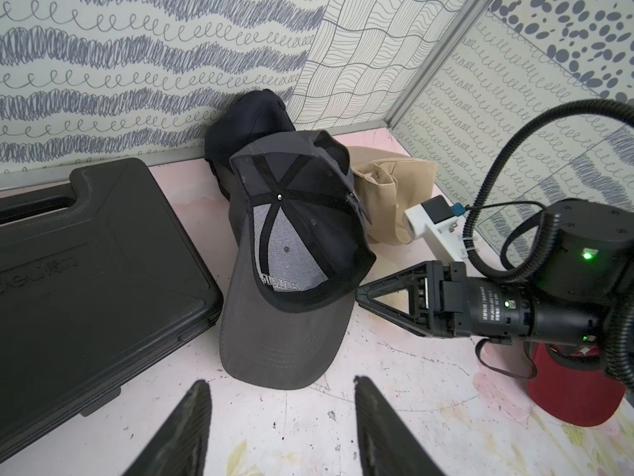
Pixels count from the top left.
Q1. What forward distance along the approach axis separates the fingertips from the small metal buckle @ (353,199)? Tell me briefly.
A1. Something like 9.0 inches.

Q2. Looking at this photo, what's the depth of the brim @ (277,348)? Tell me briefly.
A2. Roughly 11.4 inches.

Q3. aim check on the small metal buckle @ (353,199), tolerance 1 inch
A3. No.

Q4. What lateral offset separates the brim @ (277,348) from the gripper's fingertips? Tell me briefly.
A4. 0.2 inches left, approximately.

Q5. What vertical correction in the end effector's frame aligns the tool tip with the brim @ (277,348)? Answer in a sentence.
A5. You'd move 5.5 inches down.

